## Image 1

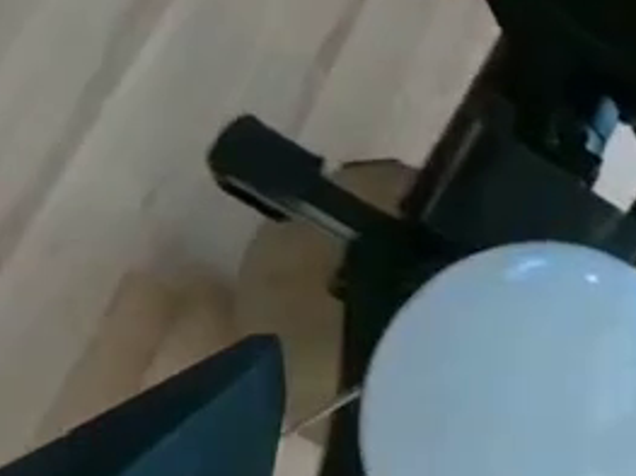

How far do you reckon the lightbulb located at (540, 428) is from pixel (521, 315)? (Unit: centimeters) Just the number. 2.0
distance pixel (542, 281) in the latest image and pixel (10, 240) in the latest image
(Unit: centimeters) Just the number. 27.1
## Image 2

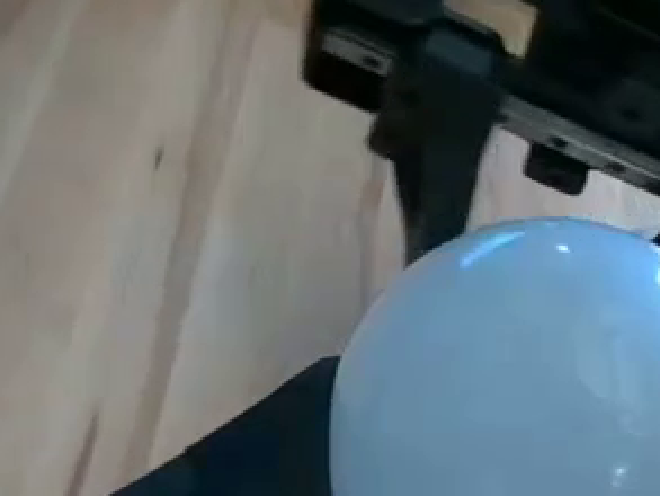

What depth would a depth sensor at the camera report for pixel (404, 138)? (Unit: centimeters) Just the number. 21.2
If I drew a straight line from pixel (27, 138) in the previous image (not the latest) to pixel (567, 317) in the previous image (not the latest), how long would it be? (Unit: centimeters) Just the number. 28.5
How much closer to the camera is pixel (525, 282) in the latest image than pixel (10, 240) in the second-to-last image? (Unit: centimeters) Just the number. 27.1
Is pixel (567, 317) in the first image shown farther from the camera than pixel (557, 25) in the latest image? No
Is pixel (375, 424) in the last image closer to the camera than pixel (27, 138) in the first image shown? Yes
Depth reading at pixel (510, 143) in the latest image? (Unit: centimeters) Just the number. 47.4
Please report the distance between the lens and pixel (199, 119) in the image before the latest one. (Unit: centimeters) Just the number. 40.0
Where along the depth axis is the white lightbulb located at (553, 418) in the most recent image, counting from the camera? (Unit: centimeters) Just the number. 7.4
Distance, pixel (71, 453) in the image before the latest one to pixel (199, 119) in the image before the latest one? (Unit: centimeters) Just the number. 33.5
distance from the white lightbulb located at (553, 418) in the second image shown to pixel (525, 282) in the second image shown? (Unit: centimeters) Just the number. 1.5
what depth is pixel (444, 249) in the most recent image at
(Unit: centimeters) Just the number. 9.0
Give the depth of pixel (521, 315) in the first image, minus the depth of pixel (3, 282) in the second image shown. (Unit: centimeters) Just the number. -21.0
